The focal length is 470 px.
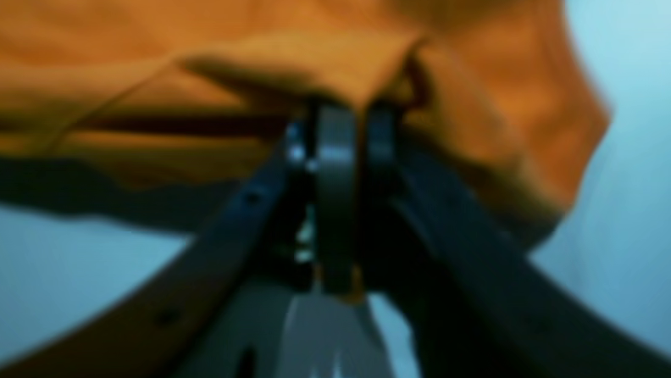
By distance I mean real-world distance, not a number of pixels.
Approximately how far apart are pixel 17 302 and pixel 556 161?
0.837ft

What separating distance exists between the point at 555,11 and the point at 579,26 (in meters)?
0.010

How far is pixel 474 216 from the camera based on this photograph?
0.252 ft

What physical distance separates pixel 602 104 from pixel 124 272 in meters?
0.206

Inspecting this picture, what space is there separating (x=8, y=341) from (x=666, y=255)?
289 mm

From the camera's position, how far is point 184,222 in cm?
20.5

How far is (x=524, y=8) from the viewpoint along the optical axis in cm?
14.6

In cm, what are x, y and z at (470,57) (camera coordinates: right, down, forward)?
(4.5, -4.4, 14.9)

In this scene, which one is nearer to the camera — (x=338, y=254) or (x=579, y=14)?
(x=338, y=254)

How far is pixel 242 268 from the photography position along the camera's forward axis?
0.231 feet

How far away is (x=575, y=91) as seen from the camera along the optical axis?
14.4cm

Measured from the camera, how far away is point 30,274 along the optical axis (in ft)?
0.777

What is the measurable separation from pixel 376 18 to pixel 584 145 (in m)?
0.082

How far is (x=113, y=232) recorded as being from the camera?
220 millimetres

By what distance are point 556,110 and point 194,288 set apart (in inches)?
4.84

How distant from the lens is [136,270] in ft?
0.703

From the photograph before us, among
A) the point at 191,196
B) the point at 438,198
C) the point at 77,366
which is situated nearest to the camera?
the point at 77,366

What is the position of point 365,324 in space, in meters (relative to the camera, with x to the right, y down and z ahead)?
(0.011, 0.050, 0.177)

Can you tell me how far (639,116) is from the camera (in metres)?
0.146

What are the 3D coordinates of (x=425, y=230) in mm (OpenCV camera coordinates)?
(15, 7, 76)

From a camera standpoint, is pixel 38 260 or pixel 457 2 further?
pixel 38 260

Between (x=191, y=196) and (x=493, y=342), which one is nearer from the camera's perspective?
(x=493, y=342)

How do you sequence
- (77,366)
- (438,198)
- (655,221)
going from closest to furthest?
(77,366)
(438,198)
(655,221)
